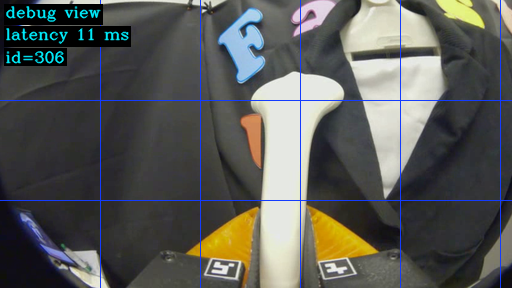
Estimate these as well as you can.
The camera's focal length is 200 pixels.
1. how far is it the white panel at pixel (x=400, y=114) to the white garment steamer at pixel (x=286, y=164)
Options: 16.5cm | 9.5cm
16.5cm
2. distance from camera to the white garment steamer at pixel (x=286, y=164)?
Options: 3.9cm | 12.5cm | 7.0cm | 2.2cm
12.5cm
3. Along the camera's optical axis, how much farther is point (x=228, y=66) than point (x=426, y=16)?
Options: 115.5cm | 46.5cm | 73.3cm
73.3cm
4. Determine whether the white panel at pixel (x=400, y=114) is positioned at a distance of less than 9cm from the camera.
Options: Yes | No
No
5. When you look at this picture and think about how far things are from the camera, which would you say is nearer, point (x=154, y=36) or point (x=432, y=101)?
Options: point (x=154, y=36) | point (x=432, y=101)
point (x=432, y=101)
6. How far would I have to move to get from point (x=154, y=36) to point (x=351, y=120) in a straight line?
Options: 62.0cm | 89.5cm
89.5cm
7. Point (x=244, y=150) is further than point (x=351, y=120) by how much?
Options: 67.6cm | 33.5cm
67.6cm
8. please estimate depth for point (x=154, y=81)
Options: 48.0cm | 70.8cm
70.8cm
